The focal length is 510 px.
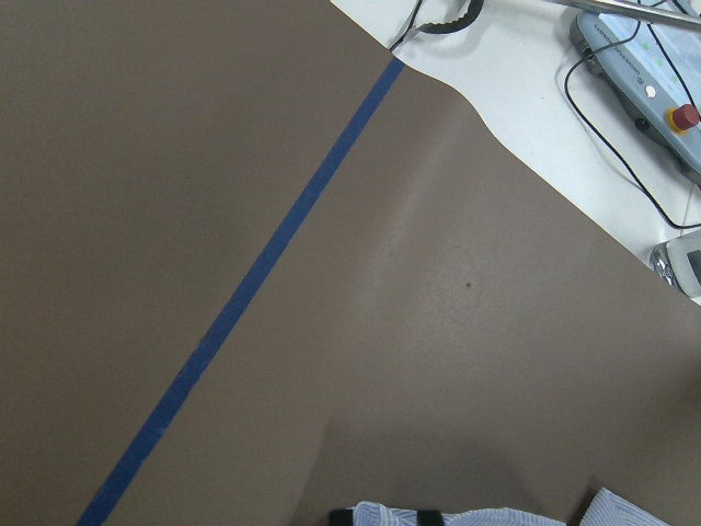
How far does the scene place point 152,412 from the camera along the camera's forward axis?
0.246 meters

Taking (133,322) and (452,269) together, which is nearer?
(133,322)

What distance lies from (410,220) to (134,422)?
19.8 cm

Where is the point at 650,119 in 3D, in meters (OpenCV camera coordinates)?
(0.359, -0.175, 0.610)

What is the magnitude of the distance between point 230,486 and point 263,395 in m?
0.046

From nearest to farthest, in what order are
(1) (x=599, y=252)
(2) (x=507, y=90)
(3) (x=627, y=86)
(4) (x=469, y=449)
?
(4) (x=469, y=449)
(1) (x=599, y=252)
(2) (x=507, y=90)
(3) (x=627, y=86)

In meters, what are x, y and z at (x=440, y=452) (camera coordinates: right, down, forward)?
(0.053, 0.110, 0.303)

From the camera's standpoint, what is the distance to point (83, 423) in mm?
233

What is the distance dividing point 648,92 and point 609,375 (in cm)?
40.3

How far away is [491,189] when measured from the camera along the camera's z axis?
369 mm

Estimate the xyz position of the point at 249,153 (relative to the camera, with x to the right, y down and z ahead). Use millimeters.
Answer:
(-60, -66, 299)

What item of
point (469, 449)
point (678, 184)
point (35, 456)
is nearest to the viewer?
point (35, 456)

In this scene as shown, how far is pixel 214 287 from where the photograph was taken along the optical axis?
272mm

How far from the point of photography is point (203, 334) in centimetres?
26.4

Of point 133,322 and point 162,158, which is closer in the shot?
point 133,322

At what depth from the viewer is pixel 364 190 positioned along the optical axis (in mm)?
325

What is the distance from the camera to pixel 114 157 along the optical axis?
0.878ft

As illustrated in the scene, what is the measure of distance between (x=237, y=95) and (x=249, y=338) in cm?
14.5

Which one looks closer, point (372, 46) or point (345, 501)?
point (345, 501)

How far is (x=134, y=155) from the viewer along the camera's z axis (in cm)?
27.2

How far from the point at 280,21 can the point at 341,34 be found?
0.042 meters

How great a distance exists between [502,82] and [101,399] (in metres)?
0.497

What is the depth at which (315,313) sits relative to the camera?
0.292 m
